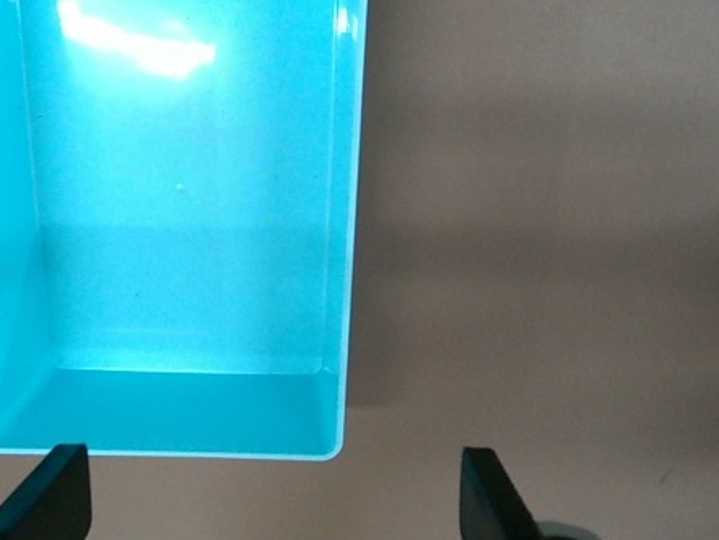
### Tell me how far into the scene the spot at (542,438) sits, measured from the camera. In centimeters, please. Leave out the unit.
55.7

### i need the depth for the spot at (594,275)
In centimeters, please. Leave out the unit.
51.1

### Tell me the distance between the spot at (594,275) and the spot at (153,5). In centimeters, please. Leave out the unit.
38.7

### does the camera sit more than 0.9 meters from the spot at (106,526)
No.

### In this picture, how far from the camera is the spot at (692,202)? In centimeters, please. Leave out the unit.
49.8

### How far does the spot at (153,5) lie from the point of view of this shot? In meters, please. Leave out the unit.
0.416

